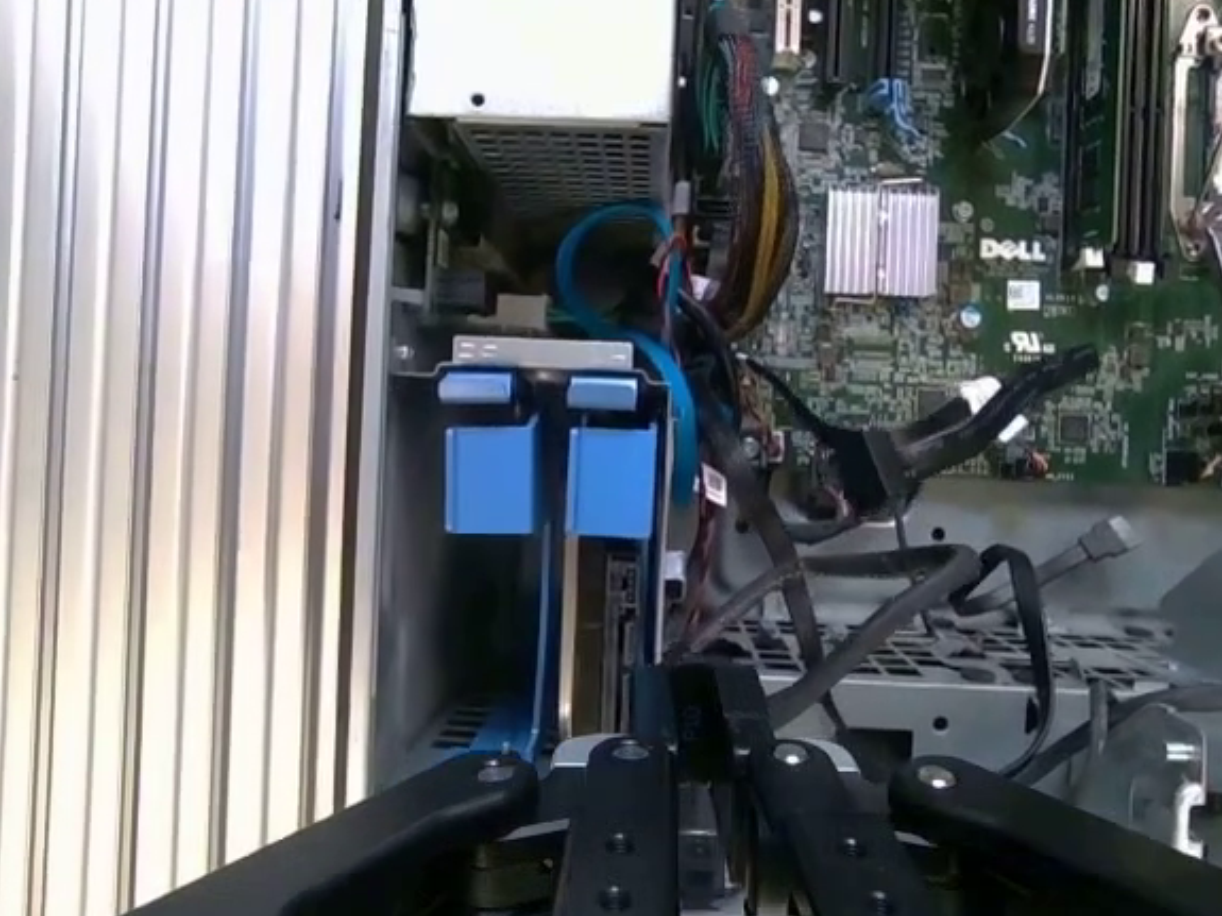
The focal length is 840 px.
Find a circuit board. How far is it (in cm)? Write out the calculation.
Position in the image: (1178, 394)
Edge pixels: (781, 59), (1199, 480)
Apparent size = √((1199 - 781)² + (480 - 59)²) = 593 px
Physical size ≈ 23.1 cm
Distance = focal length · physical size / apparent size = 840 · 23.1 / 593 = 32.7 cm
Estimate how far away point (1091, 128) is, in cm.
31.7
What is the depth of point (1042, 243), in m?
0.333
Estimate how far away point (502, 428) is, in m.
0.204
